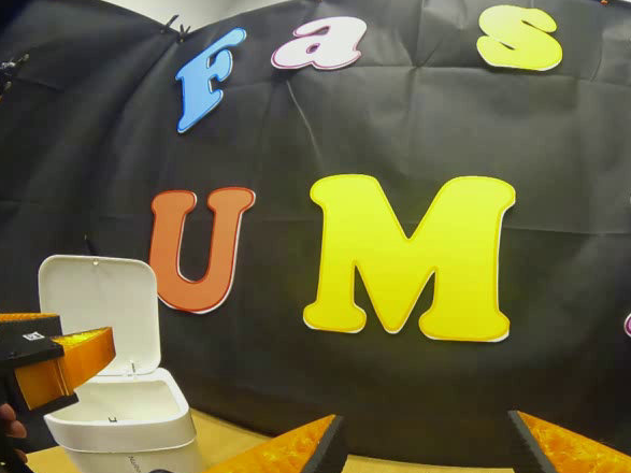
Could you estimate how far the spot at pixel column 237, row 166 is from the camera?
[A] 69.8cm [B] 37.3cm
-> A
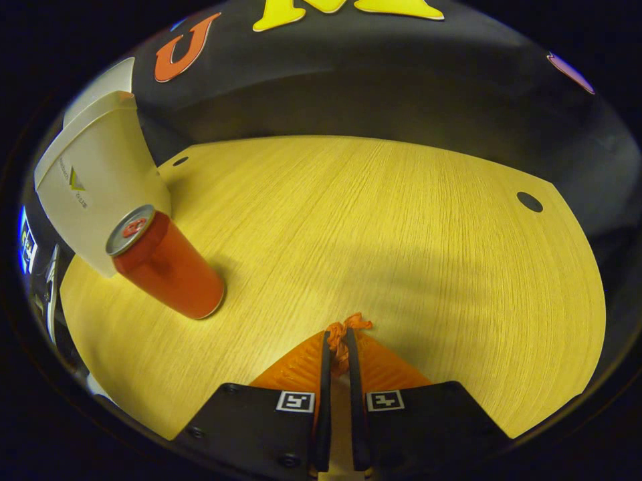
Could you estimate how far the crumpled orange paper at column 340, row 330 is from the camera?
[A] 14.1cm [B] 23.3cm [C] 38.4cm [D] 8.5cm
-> A
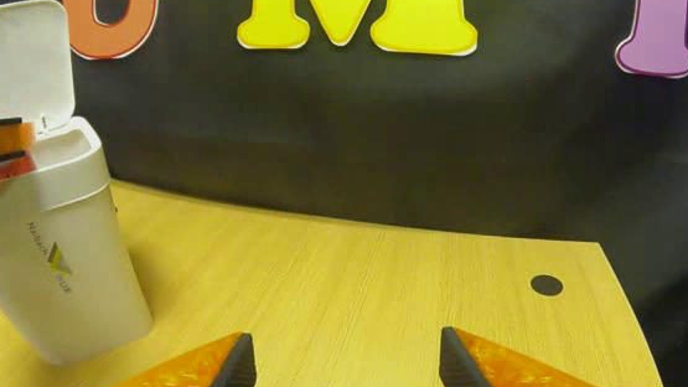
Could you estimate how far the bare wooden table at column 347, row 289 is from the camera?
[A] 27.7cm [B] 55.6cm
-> B
